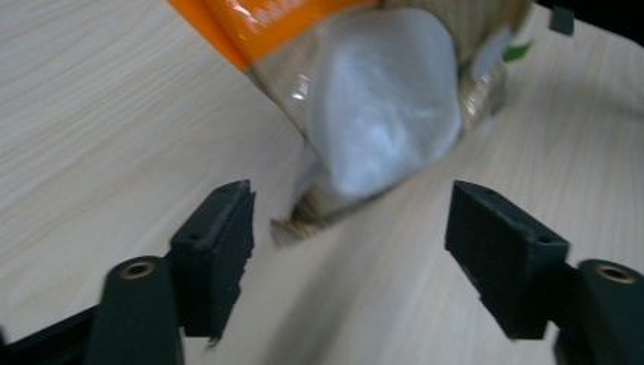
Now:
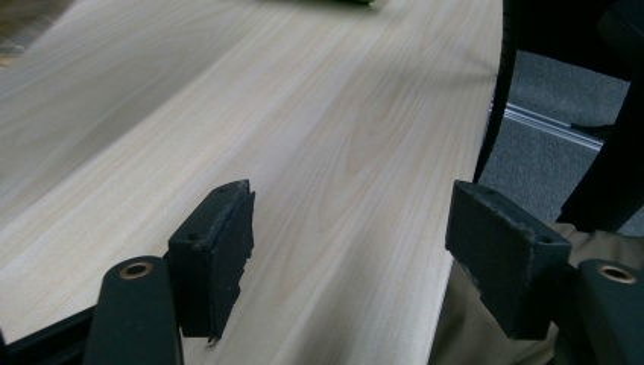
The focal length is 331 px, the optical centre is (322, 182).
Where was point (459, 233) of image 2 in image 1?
on the gripper
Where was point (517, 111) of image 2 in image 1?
hidden
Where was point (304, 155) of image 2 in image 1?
[413, 348]
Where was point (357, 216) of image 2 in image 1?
out of view
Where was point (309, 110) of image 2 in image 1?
[413, 256]
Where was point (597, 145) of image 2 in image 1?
out of view
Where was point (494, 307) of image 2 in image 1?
on the gripper
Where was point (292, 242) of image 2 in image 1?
out of view
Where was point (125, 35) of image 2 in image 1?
[164, 103]
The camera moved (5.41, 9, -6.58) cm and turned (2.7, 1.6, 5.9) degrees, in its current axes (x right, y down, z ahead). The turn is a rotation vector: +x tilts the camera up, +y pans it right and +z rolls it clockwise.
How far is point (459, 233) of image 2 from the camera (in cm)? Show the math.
Match in image 1: it moves with the camera, so can't triangulate
Depth by eye ≈ 10.0 cm
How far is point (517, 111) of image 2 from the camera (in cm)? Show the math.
Match in image 1: hidden, so can't triangulate
Depth by eye ≈ 124.7 cm
